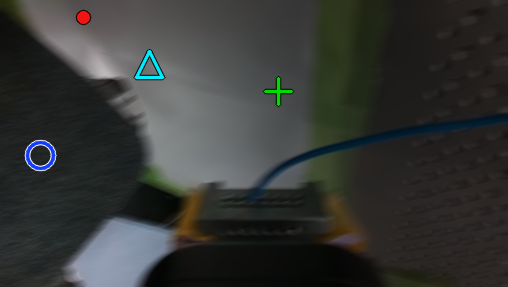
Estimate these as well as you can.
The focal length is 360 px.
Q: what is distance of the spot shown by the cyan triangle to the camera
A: 37.9 cm
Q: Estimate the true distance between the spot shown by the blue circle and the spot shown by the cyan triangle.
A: 16.5 cm
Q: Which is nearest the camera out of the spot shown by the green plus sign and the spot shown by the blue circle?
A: the spot shown by the green plus sign
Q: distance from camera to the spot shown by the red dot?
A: 38.6 cm
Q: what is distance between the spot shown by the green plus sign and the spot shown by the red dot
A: 24.4 cm
